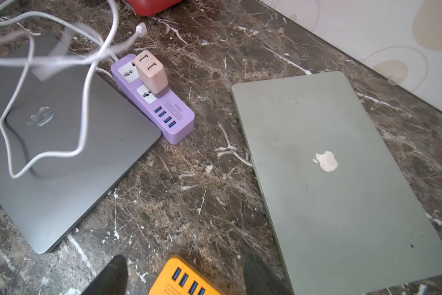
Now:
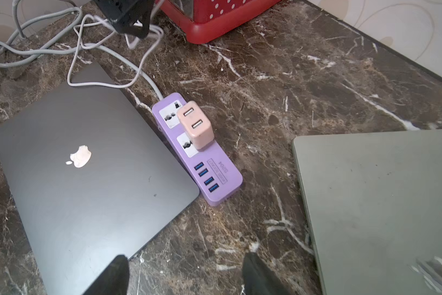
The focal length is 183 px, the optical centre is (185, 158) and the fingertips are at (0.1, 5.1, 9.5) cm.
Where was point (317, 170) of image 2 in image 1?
[250, 106]
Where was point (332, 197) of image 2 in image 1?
[261, 122]
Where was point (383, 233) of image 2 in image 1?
[294, 141]
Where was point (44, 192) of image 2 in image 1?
[7, 152]
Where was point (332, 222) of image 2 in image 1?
[262, 140]
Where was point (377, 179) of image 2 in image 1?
[289, 107]
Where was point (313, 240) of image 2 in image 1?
[250, 155]
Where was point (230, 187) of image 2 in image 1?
[185, 122]
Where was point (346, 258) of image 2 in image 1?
[272, 161]
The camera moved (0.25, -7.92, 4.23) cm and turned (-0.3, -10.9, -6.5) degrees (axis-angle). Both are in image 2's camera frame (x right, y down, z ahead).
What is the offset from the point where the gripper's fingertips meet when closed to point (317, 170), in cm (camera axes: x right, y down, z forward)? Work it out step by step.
In image 1: (250, 106)
Lens distortion: small, but non-square pixels can throw off triangulation
Depth ≈ 23.1 cm
Right of the camera ≈ 16.7 cm
Down from the camera ≈ 1.3 cm
Offset = (right, down, depth) - fingertips = (16.7, 1.3, 23.1) - (0.1, 5.1, 9.5) = (16.6, -3.8, 13.6) cm
Is that point where the fingertips would close? no
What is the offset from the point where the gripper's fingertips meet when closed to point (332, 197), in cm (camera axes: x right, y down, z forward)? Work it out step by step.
In image 1: (261, 122)
Lens distortion: small, but non-square pixels can throw off triangulation
Depth ≈ 21.8 cm
Right of the camera ≈ 17.6 cm
Down from the camera ≈ 4.3 cm
Offset = (right, down, depth) - fingertips = (17.6, 4.3, 21.8) - (0.1, 5.1, 9.5) = (17.5, -0.8, 12.3) cm
Is that point where the fingertips would close? no
